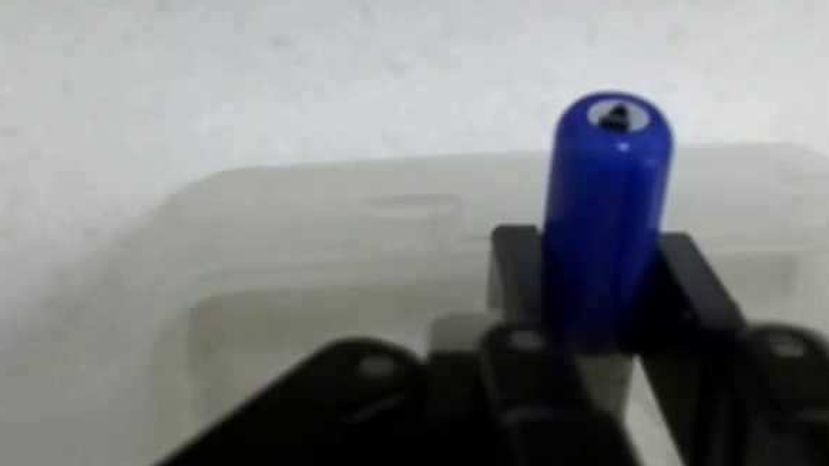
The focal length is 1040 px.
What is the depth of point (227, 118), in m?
0.24
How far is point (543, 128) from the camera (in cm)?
25.1
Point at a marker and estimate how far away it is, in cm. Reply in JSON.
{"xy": [610, 151], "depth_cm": 14.7}
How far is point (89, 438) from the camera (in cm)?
25.4
